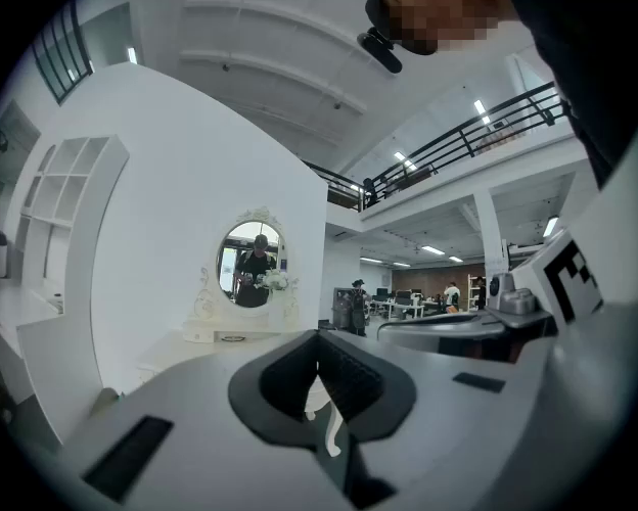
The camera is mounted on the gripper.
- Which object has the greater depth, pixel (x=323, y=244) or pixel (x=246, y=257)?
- Probably pixel (x=323, y=244).
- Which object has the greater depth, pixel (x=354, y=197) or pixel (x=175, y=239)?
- Probably pixel (x=354, y=197).
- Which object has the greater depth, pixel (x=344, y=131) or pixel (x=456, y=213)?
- Probably pixel (x=344, y=131).
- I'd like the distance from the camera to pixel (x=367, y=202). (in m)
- 3.27 metres from the camera.
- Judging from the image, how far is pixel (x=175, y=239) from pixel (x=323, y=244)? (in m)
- approx 0.97 metres
